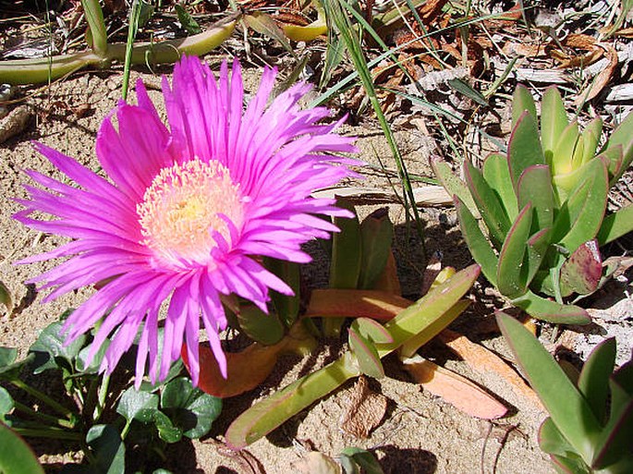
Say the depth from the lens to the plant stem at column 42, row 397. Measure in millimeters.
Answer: 306 mm.
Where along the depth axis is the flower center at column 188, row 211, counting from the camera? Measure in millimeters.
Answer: 311 mm.
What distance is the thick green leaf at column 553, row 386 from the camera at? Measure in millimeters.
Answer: 272 mm.
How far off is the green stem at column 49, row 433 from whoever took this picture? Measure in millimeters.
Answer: 299 mm.
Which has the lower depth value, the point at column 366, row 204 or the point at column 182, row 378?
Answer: The point at column 182, row 378.
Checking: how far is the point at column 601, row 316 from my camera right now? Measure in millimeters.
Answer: 332 mm.
